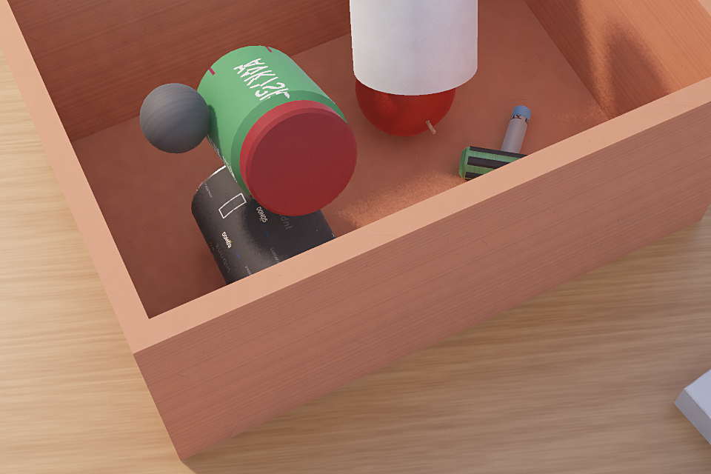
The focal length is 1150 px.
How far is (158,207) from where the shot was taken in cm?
78.6

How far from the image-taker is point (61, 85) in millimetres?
756

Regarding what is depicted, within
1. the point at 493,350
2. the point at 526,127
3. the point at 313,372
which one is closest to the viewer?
the point at 313,372

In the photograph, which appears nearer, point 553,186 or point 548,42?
point 553,186

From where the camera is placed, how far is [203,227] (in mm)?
725

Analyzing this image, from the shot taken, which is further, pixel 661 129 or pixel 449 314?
pixel 449 314

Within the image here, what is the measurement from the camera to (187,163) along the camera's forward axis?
2.633 ft

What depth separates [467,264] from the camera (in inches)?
25.86

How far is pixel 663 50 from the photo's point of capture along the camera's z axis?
71.4cm

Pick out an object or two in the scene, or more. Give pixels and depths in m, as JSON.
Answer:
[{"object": "ball", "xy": [175, 118], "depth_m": 0.638}]

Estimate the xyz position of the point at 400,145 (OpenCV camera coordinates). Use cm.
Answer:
(3.1, -6.4, 80.9)

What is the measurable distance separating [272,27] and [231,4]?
49 millimetres

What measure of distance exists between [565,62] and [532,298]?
0.19 metres

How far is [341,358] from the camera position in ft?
2.26

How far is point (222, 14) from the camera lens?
0.77m

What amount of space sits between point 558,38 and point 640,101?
0.10m

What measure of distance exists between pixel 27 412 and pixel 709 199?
1.500ft

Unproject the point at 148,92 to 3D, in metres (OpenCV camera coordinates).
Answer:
(-0.144, -0.100, 0.805)
